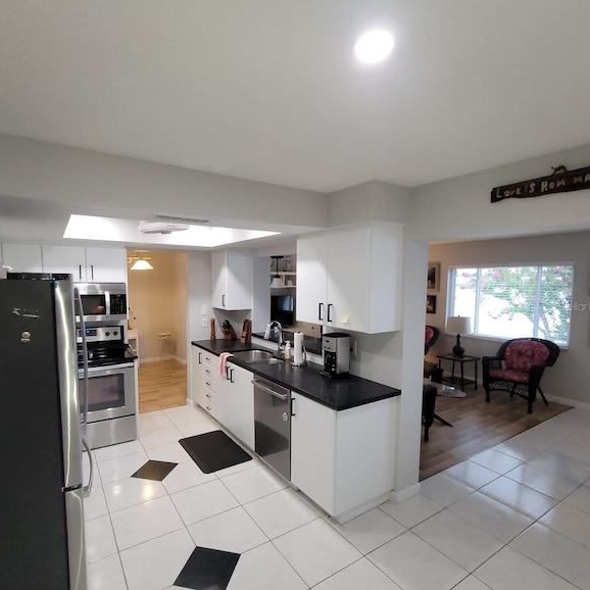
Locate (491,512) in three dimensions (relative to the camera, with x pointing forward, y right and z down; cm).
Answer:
(275, 150, 166)

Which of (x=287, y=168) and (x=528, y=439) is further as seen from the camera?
(x=528, y=439)

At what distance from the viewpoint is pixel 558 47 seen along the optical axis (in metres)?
1.12

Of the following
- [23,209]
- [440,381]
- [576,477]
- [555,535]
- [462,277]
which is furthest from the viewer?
[462,277]

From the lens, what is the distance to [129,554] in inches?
87.4

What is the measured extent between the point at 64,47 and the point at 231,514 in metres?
2.85

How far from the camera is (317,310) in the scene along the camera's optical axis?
313 cm

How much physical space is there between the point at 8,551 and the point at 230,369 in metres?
2.31

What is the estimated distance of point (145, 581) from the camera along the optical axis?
2.02m

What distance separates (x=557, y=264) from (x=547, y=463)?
3.04 metres

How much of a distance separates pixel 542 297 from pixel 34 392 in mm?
6366

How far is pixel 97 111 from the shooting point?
149cm

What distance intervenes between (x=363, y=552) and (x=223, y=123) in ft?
8.64

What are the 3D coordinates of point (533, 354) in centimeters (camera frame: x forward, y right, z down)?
(537, 348, 88)

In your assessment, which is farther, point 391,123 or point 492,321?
point 492,321

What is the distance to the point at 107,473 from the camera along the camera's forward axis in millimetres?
3172

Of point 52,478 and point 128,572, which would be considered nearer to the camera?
point 52,478

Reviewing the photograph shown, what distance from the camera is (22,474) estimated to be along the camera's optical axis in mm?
1699

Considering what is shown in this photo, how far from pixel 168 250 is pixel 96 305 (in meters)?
1.07

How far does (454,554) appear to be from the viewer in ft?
7.52

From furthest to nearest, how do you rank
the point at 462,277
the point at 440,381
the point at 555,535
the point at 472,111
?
the point at 462,277
the point at 440,381
the point at 555,535
the point at 472,111

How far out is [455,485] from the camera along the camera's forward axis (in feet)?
10.2

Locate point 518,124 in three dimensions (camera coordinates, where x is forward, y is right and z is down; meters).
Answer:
(1.66, 0.99, -0.76)
